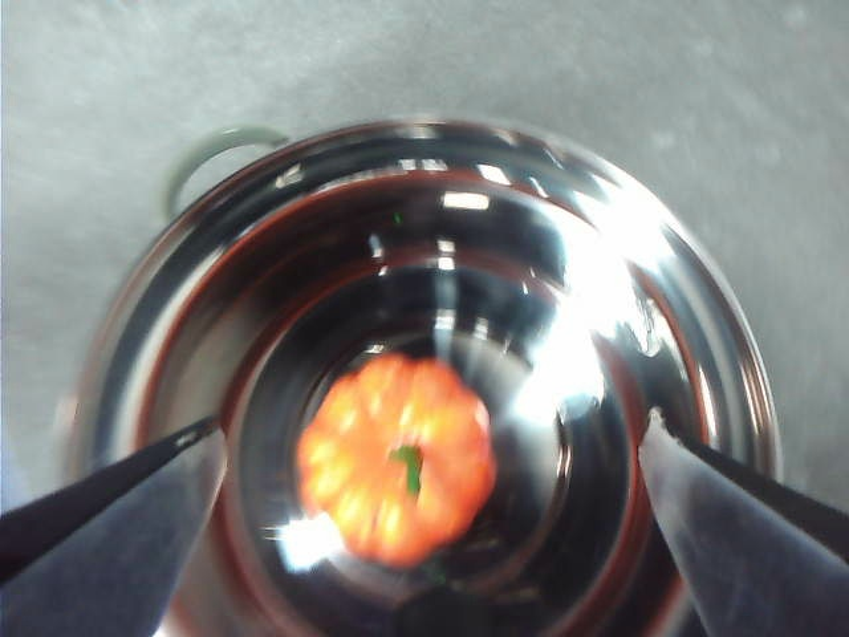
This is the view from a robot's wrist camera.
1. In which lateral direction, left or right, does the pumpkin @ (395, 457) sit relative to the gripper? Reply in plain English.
The side of the gripper that the pumpkin @ (395, 457) is on is the left.
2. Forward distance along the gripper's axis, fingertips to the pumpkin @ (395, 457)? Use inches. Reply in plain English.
The pumpkin @ (395, 457) lies ahead of the gripper tips, along the gripper axis, by 2.9 in.
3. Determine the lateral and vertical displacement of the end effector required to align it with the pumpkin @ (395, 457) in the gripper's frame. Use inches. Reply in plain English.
To line the gripper up with the pumpkin @ (395, 457) in its own frame, it should move 0.6 in left and 2.2 in down.
